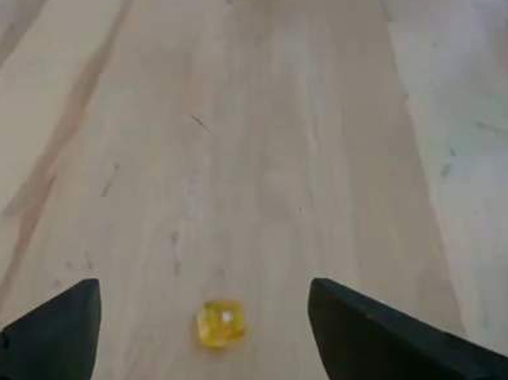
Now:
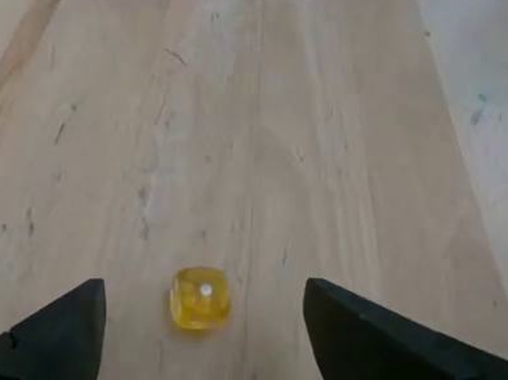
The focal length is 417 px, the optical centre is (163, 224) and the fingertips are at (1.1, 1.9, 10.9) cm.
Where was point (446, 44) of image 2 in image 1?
[423, 104]
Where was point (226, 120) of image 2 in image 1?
[238, 175]
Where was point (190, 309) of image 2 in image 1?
[214, 331]
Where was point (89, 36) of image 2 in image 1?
[126, 105]
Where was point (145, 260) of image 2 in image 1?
[177, 292]
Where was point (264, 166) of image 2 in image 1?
[271, 215]
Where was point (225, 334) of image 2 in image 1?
[242, 351]
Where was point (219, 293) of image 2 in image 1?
[237, 318]
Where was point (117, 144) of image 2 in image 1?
[152, 197]
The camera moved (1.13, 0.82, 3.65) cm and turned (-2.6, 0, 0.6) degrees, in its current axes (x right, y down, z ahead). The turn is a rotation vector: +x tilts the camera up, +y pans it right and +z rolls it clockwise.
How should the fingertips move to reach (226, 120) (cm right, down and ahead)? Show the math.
Same point in image 1: (238, 175)
Lens distortion: small
With the camera's turn undone = (238, 175) rotated by (2.6, 0, -0.6) degrees = (238, 155)
Disparity in y = 155 - 120 = 35 px
Pixels from centre = 155 - 224 = -69 px
Depth = (focal length × move down - pixels from centre × move ahead) / disparity = (417 × 0.82 - (-69) × 3.65) / 35 = (341.94 - (-251.85)) / 35 = 593.79 / 35 = 17.0 cm
Right of the camera = (x - centre x) × depth / focal length = (226 - 163) × 17.0 / 417 = 2.6 cm
Down from the camera = (y - centre y) × depth / focal length = (120 - 224) × 17.0 / 417 = -4.2 cm
Offset = (right, down, depth) - fingertips = (2.6, -4.2, 17.0) - (1.1, 1.9, 10.9) = (1.5, -6.1, 6.1) cm
If I closed now, would that point be between the fingertips? no
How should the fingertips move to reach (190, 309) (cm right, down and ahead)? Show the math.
Same point in image 1: (214, 331)
Lens distortion: small
With the camera's turn undone = (214, 331) rotated by (2.6, 0, -0.6) degrees = (214, 311)
Disparity in x = 214 - 190 = 24 px
Pixels from centre = 214 - 163 = 51 px
Depth = (focal length × move right - pixels from centre × move ahead) / disparity = (417 × 1.13 - 51 × 3.65) / 24 = (471.21 - 186.15) / 24 = 285.06 / 24 = 11.9 cm
Right of the camera = (x - centre x) × depth / focal length = (190 - 163) × 11.9 / 417 = 0.8 cm
Down from the camera = (y - centre y) × depth / focal length = (309 - 224) × 11.9 / 417 = 2.4 cm
Offset = (right, down, depth) - fingertips = (0.8, 2.4, 11.9) - (1.1, 1.9, 10.9) = (-0.3, 0.5, 1.0) cm
If I closed now, would that point be between the fingertips? maybe
